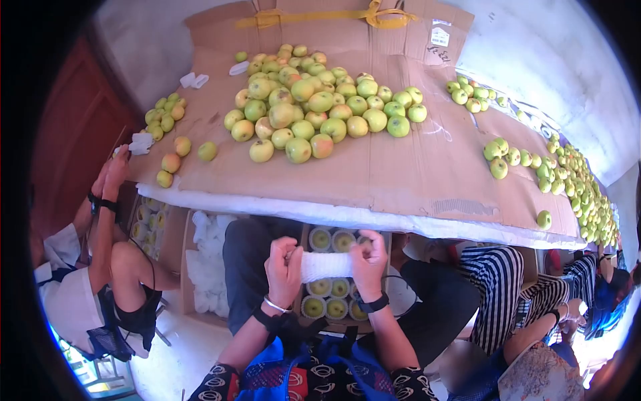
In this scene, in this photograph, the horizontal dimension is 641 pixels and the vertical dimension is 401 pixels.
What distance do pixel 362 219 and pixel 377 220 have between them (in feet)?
0.104

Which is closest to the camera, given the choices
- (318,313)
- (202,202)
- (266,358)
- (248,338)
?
(266,358)

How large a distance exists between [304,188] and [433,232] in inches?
12.41

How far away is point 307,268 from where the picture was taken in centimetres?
34.4

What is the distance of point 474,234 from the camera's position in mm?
450

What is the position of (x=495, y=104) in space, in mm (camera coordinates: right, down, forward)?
(770, -511, 699)

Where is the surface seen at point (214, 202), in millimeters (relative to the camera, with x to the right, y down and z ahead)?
(-313, -11, 444)

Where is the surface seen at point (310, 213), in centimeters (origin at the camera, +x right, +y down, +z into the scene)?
(-6.4, 1.3, 45.2)

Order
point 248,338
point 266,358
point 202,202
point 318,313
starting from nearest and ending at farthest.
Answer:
point 266,358
point 248,338
point 202,202
point 318,313

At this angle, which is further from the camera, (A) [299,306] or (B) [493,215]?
(A) [299,306]

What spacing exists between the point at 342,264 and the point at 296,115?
0.375m

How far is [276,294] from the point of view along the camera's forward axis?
31.5cm

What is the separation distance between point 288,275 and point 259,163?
298mm

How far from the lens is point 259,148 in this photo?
0.452 metres

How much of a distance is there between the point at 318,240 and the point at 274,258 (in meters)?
0.374

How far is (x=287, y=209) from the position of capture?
45.0cm

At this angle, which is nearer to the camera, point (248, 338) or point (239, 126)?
point (248, 338)

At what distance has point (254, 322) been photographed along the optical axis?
0.986 feet

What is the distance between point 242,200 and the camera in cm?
44.8

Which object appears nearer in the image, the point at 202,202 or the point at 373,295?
the point at 373,295

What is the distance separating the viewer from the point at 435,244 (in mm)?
831

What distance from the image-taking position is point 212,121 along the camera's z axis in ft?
1.773

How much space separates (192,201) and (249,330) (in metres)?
0.364
